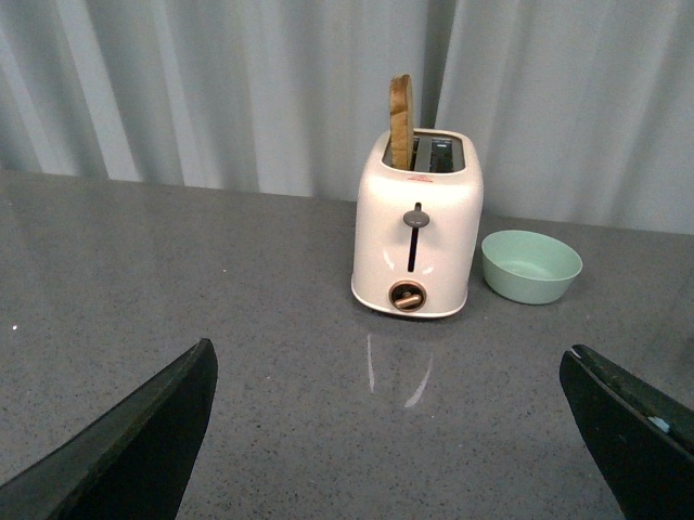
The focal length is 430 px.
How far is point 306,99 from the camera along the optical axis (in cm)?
68.9

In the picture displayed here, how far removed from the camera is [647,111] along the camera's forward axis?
2.075 feet

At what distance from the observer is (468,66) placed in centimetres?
61.7

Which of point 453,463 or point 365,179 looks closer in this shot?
point 453,463

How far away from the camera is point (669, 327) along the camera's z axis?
496mm

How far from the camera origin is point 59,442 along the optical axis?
34.8 centimetres

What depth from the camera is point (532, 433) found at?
0.37 meters

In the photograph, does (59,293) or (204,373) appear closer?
(204,373)

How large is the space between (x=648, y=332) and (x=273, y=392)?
1.385 feet

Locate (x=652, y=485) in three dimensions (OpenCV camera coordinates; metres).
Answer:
(0.054, 0.039, 0.075)

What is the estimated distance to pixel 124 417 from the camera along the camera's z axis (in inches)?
2.84

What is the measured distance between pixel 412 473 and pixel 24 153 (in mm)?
932

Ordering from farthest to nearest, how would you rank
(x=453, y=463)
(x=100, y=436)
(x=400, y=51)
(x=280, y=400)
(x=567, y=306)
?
(x=400, y=51), (x=567, y=306), (x=280, y=400), (x=453, y=463), (x=100, y=436)

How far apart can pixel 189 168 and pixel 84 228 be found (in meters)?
0.20

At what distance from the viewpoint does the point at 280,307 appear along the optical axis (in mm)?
507

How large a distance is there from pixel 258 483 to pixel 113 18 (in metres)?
0.71

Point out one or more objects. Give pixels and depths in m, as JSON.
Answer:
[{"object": "pleated pale curtain", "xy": [218, 98], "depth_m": 0.718}]

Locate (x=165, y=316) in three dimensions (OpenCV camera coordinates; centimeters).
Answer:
(-20.5, 5.7, 48.8)
